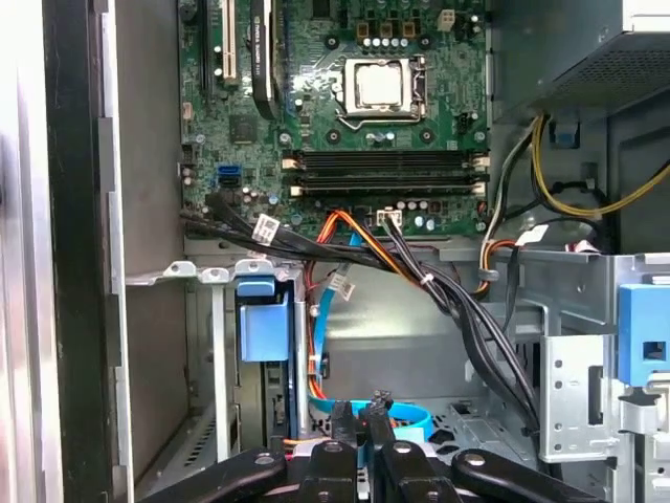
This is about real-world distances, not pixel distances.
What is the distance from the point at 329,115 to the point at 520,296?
19.7cm

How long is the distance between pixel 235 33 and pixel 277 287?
225mm

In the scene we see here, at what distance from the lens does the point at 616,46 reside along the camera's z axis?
0.678 ft

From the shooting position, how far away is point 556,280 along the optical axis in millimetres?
241

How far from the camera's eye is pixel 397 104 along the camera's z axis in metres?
0.326

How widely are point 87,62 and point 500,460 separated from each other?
20.6cm

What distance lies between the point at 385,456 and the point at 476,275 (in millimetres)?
266

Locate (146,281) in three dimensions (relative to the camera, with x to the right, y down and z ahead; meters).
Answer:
(-0.088, 0.012, 0.192)

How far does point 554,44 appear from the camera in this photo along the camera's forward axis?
9.86 inches

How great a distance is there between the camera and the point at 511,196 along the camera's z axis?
1.128 feet

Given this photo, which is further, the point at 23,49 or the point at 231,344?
the point at 23,49

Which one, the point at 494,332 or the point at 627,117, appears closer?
the point at 494,332

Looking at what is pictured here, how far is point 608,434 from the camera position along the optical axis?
19.6 cm

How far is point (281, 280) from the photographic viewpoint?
19.8 cm

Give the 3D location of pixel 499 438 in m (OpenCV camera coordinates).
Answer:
(0.122, 0.135, 0.305)

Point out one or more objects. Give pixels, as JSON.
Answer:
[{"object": "loose blue data cable", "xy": [422, 415]}]

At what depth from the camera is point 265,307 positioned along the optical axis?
0.193 meters

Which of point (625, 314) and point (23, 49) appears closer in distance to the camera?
point (625, 314)
